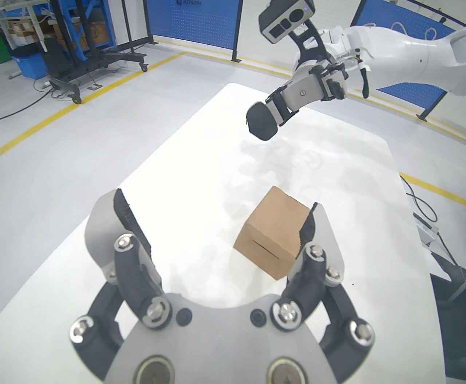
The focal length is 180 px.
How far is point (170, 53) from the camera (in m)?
2.66
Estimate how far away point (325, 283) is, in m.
0.08
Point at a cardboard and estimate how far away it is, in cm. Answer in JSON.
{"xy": [267, 239], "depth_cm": 20.5}
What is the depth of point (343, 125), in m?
0.58
